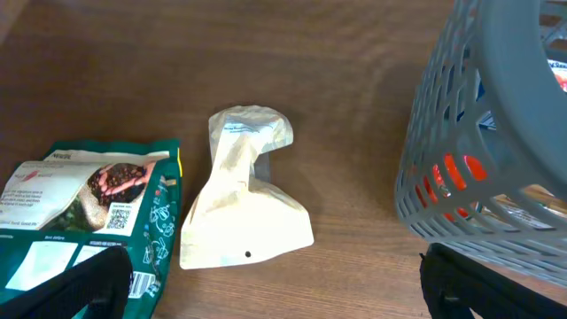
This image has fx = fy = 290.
If I poke the left side of the green packet located at (89,199), as seen in the image, does it move closer to the cream paper pouch? Return JSON.
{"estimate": "yes"}

In the camera's view, would moving the gripper a little to the right bring it sideways nearer to the cream paper pouch? Return JSON.
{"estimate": "no"}

